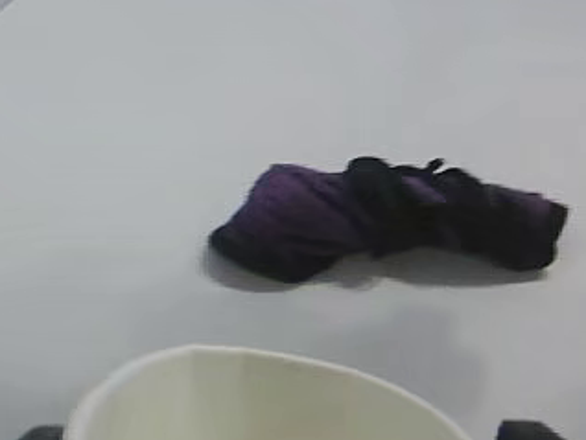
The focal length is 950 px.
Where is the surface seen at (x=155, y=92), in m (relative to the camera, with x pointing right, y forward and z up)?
(-0.066, 0.458, 0.061)

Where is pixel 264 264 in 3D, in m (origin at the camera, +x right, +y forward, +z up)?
(-0.010, 0.339, -0.016)

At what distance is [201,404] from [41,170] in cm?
28.2

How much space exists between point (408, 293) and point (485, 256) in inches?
1.24

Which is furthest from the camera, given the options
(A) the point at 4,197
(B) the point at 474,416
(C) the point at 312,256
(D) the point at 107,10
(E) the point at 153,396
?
(D) the point at 107,10

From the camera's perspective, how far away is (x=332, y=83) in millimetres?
464

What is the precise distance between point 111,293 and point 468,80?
0.216 metres

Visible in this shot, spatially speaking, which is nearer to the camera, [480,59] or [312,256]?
[312,256]

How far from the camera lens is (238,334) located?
0.323 metres

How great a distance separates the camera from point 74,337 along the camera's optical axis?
0.322 meters

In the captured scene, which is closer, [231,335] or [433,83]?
[231,335]

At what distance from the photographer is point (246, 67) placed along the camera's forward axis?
18.81 inches

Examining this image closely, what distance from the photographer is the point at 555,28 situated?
0.509 m

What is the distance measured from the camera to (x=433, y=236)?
34.0 centimetres

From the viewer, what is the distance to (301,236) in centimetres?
33.4

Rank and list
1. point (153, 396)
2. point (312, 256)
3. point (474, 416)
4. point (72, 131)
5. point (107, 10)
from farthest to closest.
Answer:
point (107, 10) > point (72, 131) > point (312, 256) > point (474, 416) > point (153, 396)

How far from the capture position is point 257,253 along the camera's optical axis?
1.109ft

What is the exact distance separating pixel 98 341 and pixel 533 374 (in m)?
0.145

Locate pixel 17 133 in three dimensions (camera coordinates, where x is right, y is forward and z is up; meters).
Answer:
(-0.123, 0.428, 0.039)

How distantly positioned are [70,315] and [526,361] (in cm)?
15.6

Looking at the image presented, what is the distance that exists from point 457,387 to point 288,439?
16.8cm

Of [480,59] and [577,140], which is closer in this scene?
[577,140]

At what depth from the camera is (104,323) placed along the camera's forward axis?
32.8 cm
